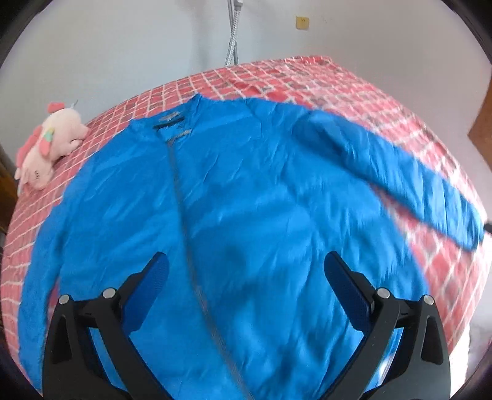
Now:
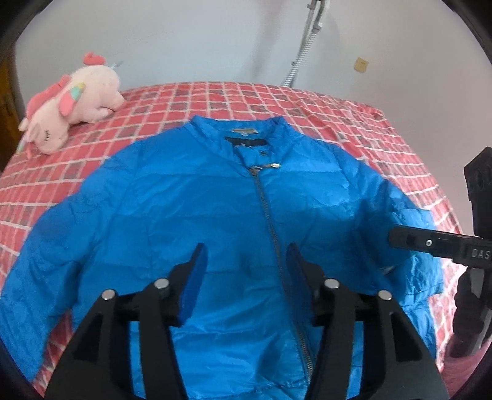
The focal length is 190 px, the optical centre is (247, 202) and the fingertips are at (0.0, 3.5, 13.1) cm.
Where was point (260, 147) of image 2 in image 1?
[179, 123]
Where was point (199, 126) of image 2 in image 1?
[131, 126]
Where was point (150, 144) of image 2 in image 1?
[101, 151]
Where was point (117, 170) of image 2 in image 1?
[81, 176]
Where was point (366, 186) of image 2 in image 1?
[283, 119]
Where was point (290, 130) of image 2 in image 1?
[205, 100]
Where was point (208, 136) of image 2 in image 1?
[136, 131]
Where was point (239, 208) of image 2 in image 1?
[154, 171]
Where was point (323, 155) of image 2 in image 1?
[234, 109]
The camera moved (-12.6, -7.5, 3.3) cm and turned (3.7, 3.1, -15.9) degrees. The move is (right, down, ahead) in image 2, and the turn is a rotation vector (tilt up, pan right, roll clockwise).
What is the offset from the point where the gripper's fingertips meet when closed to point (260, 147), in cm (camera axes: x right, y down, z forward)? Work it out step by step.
In image 1: (179, 123)
Lens distortion: too large to triangulate
Depth by eye ≈ 29.2 cm
Right of the camera ≈ 2.1 cm
Down from the camera ≈ -8.8 cm
From the fingertips = (right, down, depth) − fingertips = (2.1, -8.8, 29.2) − (0.0, 3.5, 13.1) = (2.1, -12.3, 16.1) cm
Between the fingers? no
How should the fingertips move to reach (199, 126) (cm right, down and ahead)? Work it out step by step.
In image 1: (131, 126)
Lens distortion: too large to triangulate
Depth by eye ≈ 28.0 cm
Right of the camera ≈ -7.7 cm
Down from the camera ≈ -12.2 cm
From the fingertips = (right, down, depth) − fingertips = (-7.7, -12.2, 28.0) − (0.0, 3.5, 13.1) = (-7.7, -15.7, 14.9) cm
Between the fingers? no
